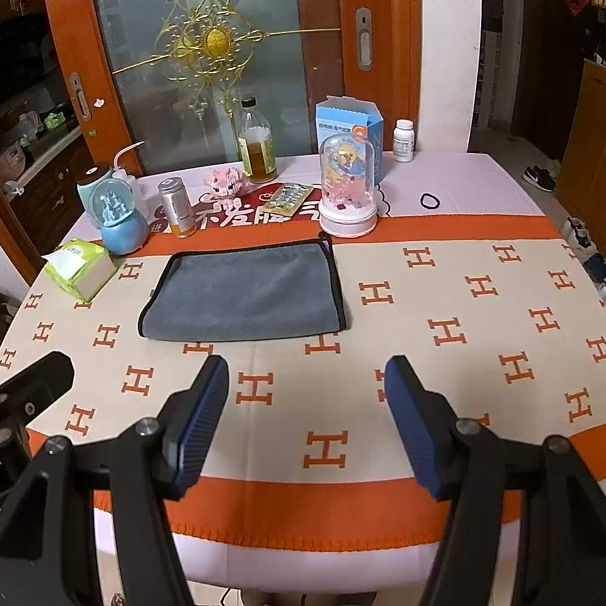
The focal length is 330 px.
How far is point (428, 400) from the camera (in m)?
0.096
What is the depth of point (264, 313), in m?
0.455
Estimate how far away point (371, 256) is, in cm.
53.8
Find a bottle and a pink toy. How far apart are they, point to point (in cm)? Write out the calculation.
Bottle: at (255, 133), depth ≈ 65.8 cm
Pink toy: at (228, 182), depth ≈ 64.2 cm
Gap in the image plane ≈ 12.5 cm
Depth gap = 65.8 − 64.2 = 1.6 cm
Total distance = √(gap in the image plane² + depth gap²) = √(12.5² + 1.6²) = 12.6 cm
